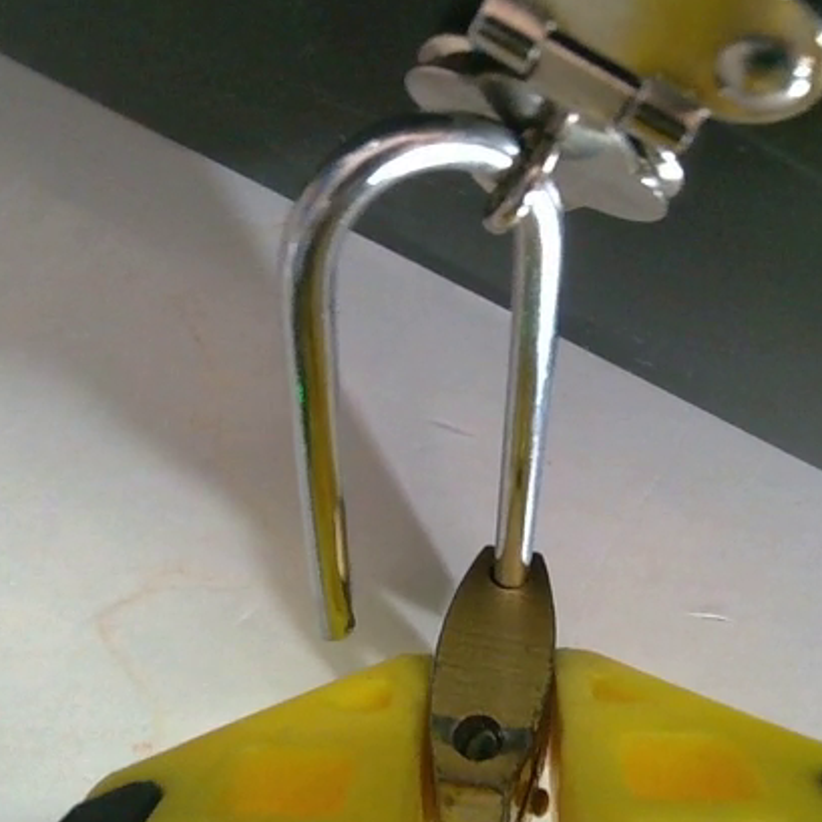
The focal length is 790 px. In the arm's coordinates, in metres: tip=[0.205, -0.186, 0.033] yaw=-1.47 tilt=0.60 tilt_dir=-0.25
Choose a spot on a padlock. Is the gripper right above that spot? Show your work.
Padlock: pixel (493, 672)
Where the gripper would land: (490, 694)
Offset right in the picture: about -0.001 m
Offset up in the picture: about 0.005 m
Picture right, in the arm's axes = (cos(yaw), sin(yaw)) = (cos(-1.47), sin(-1.47)) = (0.101, -0.995)
Picture up, in the arm's axes = (-sin(yaw), cos(yaw)) = (0.995, 0.101)
Move = offset right * picture right + offset up * picture up = -0.001 * (0.101, -0.995) + 0.005 * (0.995, 0.101) = (0.005, 0.002) m
New position = tip + move = (0.205, -0.186) + (0.005, 0.002) = (0.210, -0.184) m
Distance to move = sqrt(0.005^2 + 0.002^2) = 0.005 m
Lined up (within 0.02 m)? 0.005 < 0.02, so yes
